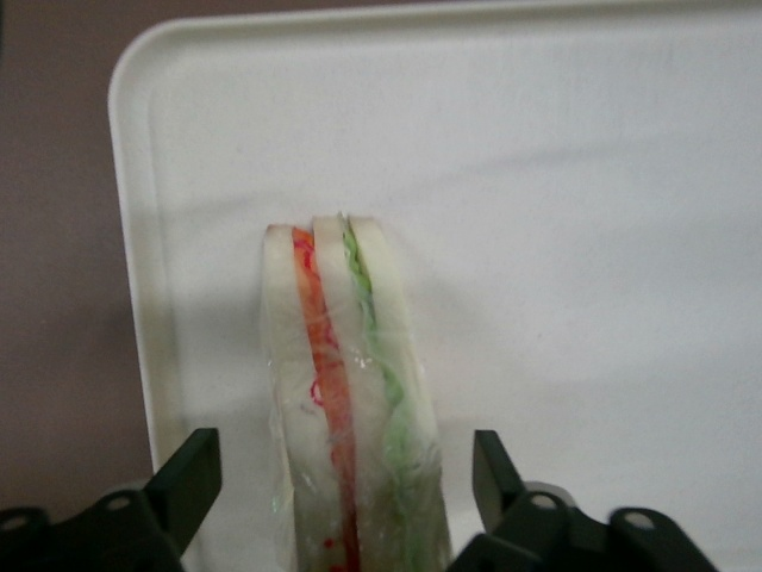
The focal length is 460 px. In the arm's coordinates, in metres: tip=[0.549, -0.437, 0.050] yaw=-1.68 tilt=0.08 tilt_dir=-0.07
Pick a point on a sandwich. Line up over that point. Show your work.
Sandwich: pixel (351, 395)
Spot straight below the gripper: (350, 440)
Offset right in the image ≈ 0.002 m
Offset up in the image ≈ 0.019 m
Image right, in the arm's axes = (cos(yaw), sin(yaw)) = (cos(-1.68), sin(-1.68)) = (-0.109, -0.994)
Image up, in the arm's axes = (-sin(yaw), cos(yaw)) = (0.994, -0.109)
Move = offset right × image right + offset up × image up = 0.002 × (-0.109, -0.994) + 0.019 × (0.994, -0.109) = (0.019, -0.004) m
New position = tip + move = (0.549, -0.437) + (0.019, -0.004) = (0.568, -0.441) m
Distance to move = √(0.019² + (-0.004)²) = 0.019 m
Lined up already (within 0.02 m)? 0.019 < 0.02, so yes
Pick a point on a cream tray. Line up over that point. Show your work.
Cream tray: pixel (572, 179)
Spot straight below the gripper: (350, 440)
Offset right in the image ≈ 0.095 m
Offset up in the image ≈ 0.097 m
Image right, in the arm's axes = (cos(yaw), sin(yaw)) = (cos(-1.68), sin(-1.68)) = (-0.109, -0.994)
Image up, in the arm's axes = (-sin(yaw), cos(yaw)) = (0.994, -0.109)
Move = offset right × image right + offset up × image up = 0.095 × (-0.109, -0.994) + 0.097 × (0.994, -0.109) = (0.086, -0.105) m
New position = tip + move = (0.549, -0.437) + (0.086, -0.105) = (0.635, -0.542) m
Distance to move = √(0.086² + (-0.105)²) = 0.136 m
Lined up already (within 0.02 m)? 0.136 ≥ 0.02, so no
